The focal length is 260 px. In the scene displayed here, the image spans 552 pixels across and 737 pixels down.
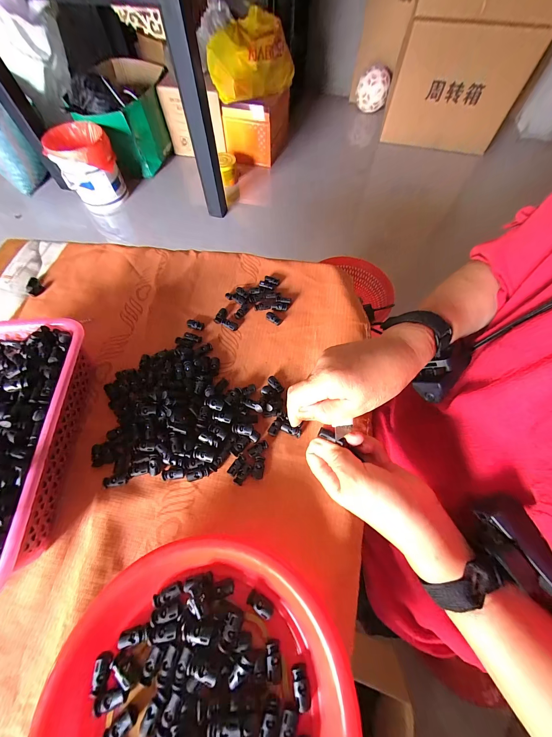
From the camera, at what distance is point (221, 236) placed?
1.622 metres

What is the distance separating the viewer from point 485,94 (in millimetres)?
1481

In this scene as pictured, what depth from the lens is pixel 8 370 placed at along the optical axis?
317mm

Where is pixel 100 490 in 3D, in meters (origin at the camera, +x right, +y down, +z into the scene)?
(-0.214, 0.149, 0.323)

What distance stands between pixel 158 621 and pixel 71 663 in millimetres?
73

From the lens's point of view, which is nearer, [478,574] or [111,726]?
[478,574]

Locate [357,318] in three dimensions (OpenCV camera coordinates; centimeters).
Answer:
(12.9, -7.9, 42.1)

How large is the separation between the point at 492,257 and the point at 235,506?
0.423 metres

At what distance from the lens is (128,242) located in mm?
1489

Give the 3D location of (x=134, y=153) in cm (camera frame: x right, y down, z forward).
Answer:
(-68.9, -104.5, 128.8)

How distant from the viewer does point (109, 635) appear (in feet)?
0.819

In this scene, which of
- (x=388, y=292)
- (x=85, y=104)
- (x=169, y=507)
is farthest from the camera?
(x=85, y=104)

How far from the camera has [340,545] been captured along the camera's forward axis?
293 millimetres

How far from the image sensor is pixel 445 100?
1509mm

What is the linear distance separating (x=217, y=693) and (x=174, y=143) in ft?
6.817

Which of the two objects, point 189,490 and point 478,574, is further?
point 189,490

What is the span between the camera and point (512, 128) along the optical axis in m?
1.640

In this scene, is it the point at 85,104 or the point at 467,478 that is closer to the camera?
the point at 467,478

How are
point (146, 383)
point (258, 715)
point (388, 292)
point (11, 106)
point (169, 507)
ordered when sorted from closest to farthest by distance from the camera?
point (258, 715), point (169, 507), point (146, 383), point (388, 292), point (11, 106)

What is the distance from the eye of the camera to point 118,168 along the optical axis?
1.231m

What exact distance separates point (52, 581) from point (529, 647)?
434 mm

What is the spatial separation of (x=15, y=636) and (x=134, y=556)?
0.127 metres

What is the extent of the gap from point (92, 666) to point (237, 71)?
1870 mm
